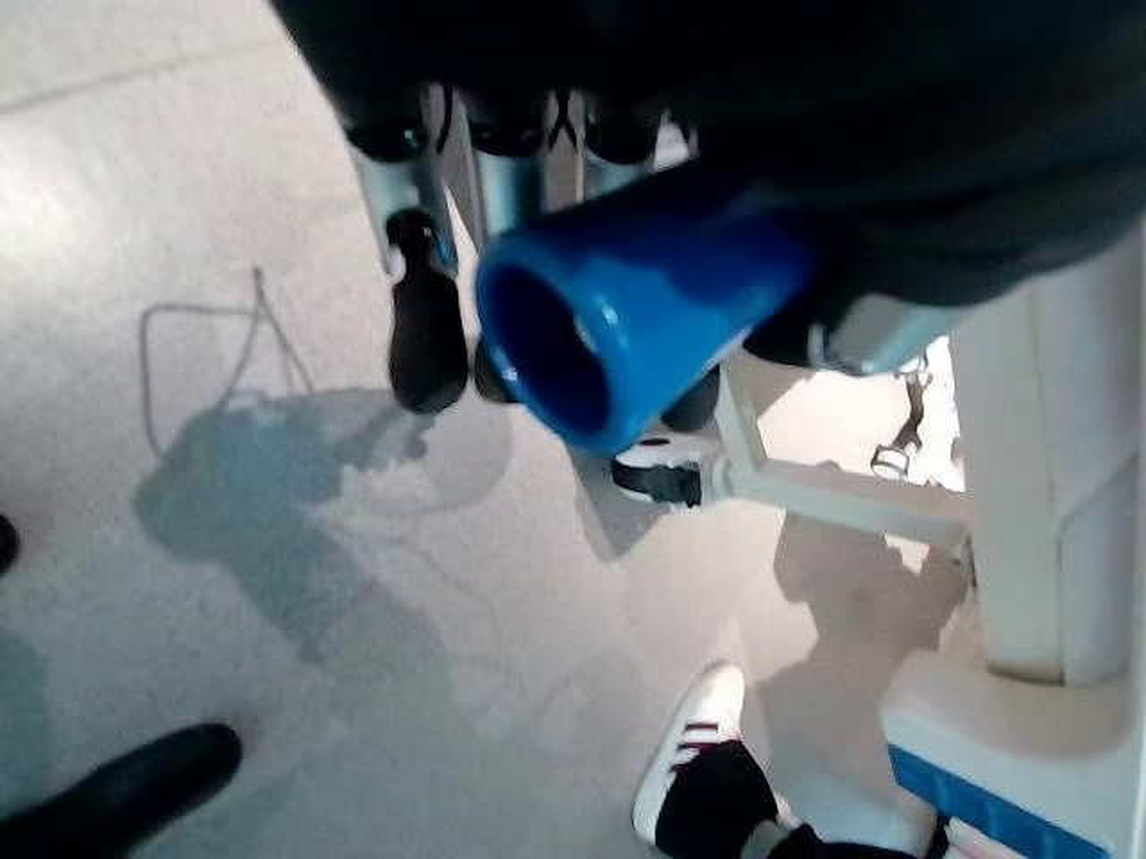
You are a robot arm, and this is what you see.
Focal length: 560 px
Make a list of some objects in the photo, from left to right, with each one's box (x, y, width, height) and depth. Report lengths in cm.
- black shoe: [0, 725, 242, 134], 43.1 cm
- caster wheel: [611, 433, 109, 75], 65.3 cm
- white sneaker: [632, 662, 113, 184], 82.7 cm
- white metal frame: [698, 234, 448, 625], 25.3 cm

